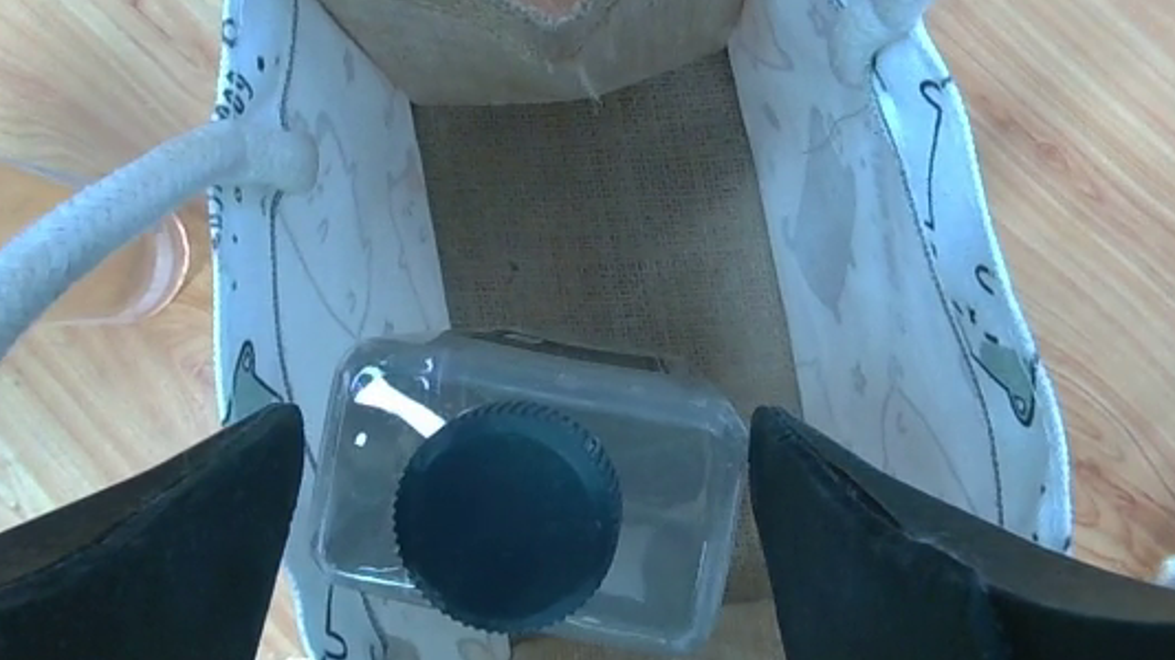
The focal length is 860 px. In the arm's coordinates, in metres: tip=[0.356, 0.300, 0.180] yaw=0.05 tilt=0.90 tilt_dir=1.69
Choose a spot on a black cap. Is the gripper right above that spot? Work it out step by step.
Black cap: at (509, 507)
Going straight down, the gripper lands at: (522, 427)
Offset right in the picture ≈ 0.001 m
Offset up in the picture ≈ -0.010 m
Picture right, in the arm's axes = (cos(yaw), sin(yaw)) = (cos(0.05), sin(0.05)) = (0.999, 0.050)
Picture up, in the arm's axes = (-sin(yaw), cos(yaw)) = (-0.050, 0.999)
Move = offset right × picture right + offset up × picture up = 0.001 × (0.999, 0.050) + (-0.010) × (-0.050, 0.999) = (0.001, -0.010) m
New position = tip + move = (0.356, 0.300) + (0.001, -0.010) = (0.357, 0.290) m
Distance to move = √(0.001² + (-0.010)²) = 0.010 m
Lined up (within 0.02 m)? 0.010 < 0.02, so yes
